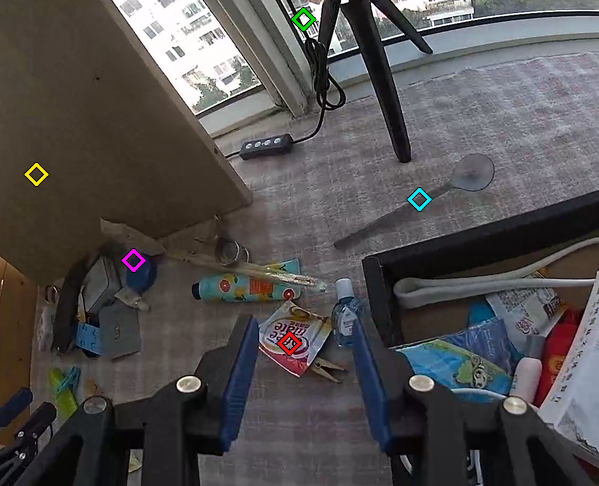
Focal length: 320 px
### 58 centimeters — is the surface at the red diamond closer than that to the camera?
Yes.

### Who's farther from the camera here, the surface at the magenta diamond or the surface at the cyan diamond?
The surface at the magenta diamond.

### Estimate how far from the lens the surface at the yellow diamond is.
28.5 centimeters.

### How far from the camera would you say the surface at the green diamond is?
30.7 centimeters.

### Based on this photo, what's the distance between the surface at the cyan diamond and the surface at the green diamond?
24.5 centimeters.

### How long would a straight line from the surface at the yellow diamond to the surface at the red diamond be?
34.9 centimeters.

